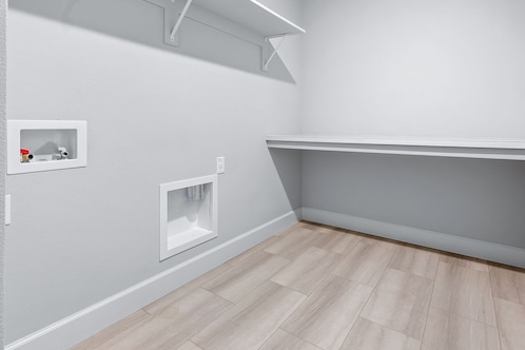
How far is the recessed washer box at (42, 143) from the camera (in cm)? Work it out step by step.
Endpoints: (6, 146), (87, 146)
Physical span ≈ 32.8 cm
Apparent span = 87 - 6 = 81 px
Focal length ≈ 280 px
Depth = focal length × physical span / apparent span = 280 × 32.8 / 81 = 113.4 cm
